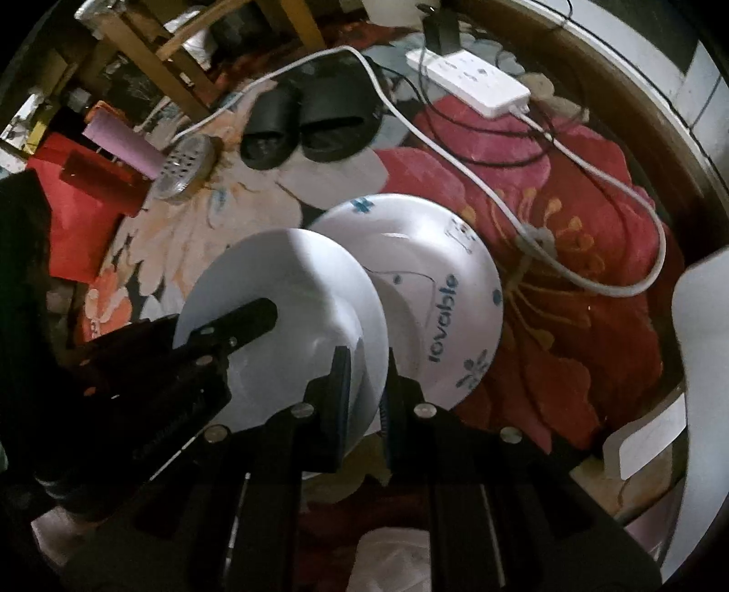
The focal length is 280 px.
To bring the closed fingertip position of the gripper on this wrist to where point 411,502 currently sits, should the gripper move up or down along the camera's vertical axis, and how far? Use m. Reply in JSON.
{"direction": "down", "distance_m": 0.162}

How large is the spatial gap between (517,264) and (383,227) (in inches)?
5.28

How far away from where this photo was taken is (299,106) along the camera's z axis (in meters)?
0.32

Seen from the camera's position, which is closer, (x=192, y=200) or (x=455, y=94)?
(x=455, y=94)

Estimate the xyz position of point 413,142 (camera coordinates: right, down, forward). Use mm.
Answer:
(64, -177, 300)

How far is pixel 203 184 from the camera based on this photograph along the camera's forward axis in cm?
38.6

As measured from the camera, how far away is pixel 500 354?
0.733 feet

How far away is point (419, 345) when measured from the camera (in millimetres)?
217

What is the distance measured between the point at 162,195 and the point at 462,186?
45.6cm

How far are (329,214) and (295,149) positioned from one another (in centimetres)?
18.1

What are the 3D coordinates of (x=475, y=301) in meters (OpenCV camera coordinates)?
(0.088, 0.009, 0.199)

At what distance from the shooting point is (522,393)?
0.686ft

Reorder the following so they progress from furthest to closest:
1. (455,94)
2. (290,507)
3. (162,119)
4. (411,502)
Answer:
(162,119), (455,94), (411,502), (290,507)

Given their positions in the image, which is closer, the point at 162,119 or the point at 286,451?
the point at 286,451

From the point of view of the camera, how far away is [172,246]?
1.231ft

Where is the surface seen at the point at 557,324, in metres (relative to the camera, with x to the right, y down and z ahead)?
(0.185, 0.032, 0.212)

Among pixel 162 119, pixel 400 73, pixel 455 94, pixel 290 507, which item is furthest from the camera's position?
pixel 162 119

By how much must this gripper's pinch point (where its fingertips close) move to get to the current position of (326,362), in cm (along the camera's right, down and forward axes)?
(-2.0, 0.5, 2.7)

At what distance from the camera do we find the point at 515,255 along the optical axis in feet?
0.79

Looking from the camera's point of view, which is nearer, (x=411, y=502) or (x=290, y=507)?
(x=290, y=507)

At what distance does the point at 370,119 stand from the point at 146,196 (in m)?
0.50

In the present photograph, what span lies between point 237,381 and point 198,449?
0.09 meters

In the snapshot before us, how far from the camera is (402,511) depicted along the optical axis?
7.95 inches

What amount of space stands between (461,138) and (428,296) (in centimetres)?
20.8

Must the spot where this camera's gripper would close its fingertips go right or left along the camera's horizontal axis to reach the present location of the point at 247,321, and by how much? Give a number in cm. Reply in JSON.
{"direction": "left", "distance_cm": 5.8}

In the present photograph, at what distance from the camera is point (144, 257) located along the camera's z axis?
0.40 meters

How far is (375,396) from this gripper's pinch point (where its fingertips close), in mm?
33
